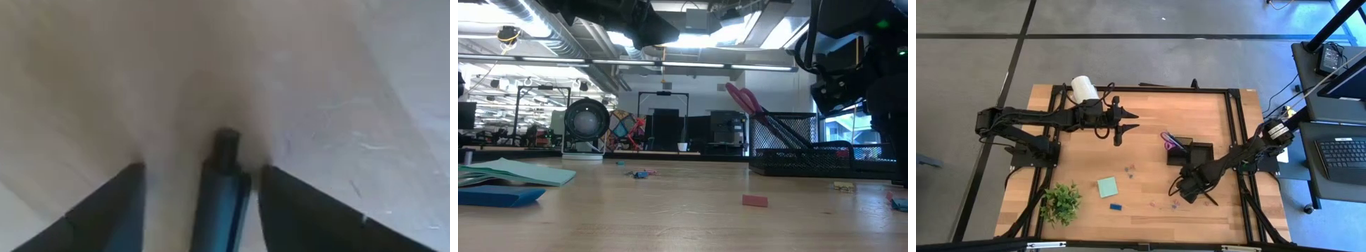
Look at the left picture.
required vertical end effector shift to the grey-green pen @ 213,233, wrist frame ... Down: 0.006 meters
